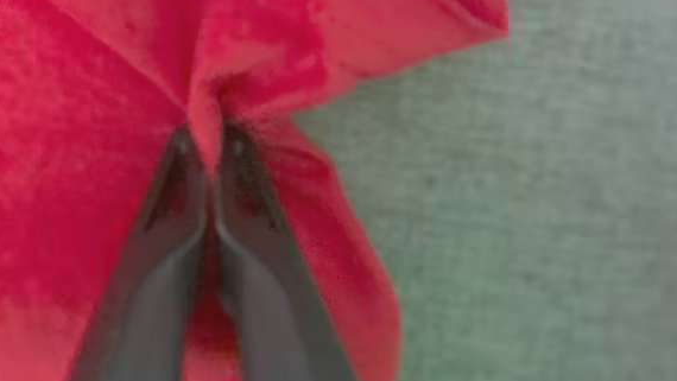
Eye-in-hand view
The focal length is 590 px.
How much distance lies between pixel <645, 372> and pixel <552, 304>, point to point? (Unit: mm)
24
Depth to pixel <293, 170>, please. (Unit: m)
0.098
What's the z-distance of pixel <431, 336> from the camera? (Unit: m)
0.109
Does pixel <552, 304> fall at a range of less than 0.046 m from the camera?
no
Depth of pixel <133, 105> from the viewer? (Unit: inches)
3.9
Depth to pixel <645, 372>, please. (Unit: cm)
12.1
